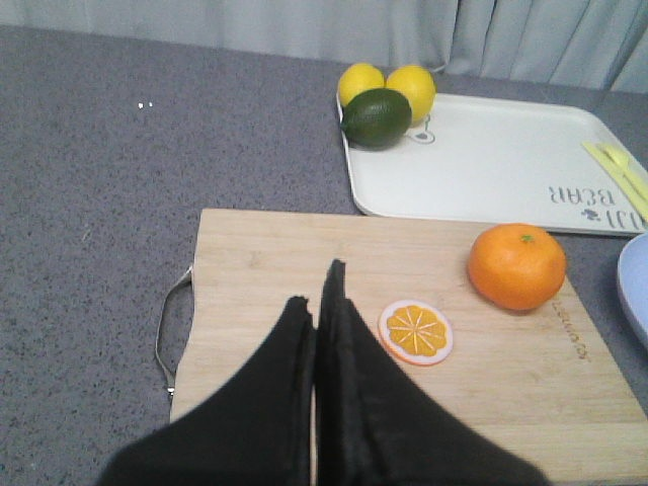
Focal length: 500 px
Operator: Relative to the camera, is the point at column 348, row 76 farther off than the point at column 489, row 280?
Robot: Yes.
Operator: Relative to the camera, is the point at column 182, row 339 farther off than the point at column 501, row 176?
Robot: No.
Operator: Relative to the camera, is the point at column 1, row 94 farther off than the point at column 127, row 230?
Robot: Yes.
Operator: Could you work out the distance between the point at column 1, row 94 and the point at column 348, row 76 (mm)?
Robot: 393
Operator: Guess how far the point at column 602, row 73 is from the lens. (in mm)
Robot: 811
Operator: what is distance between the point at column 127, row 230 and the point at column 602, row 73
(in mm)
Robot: 769
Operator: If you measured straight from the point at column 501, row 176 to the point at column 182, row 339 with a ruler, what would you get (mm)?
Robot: 402
